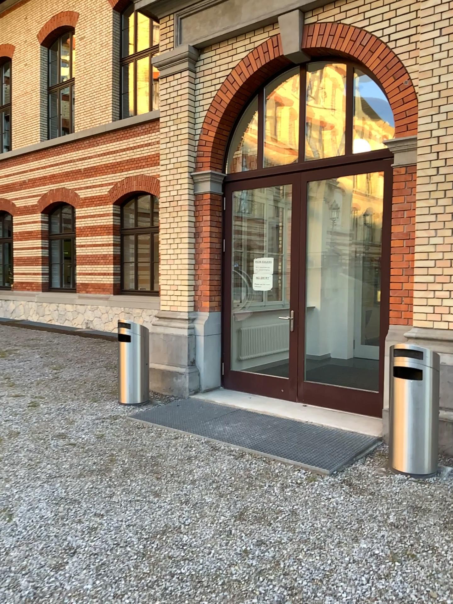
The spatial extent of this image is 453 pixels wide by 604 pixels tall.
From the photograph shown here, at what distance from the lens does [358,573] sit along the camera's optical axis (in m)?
2.69

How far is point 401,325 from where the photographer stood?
4.83 metres

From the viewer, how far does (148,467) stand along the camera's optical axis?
4.05 meters

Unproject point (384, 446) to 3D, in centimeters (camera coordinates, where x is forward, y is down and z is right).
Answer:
(442, 133, 141)

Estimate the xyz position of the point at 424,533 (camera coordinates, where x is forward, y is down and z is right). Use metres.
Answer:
(3.08, 1.46, 1.22)

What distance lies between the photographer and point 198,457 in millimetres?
4246

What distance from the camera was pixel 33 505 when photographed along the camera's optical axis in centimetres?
341

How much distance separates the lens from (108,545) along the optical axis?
2.95 meters

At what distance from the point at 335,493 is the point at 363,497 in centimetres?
20

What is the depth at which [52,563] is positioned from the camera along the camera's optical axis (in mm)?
2762

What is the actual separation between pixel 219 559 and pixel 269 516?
56 centimetres

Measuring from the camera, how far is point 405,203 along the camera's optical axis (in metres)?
4.81

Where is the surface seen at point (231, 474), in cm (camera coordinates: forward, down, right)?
(393, 140, 4)

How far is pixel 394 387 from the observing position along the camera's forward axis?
3996 mm
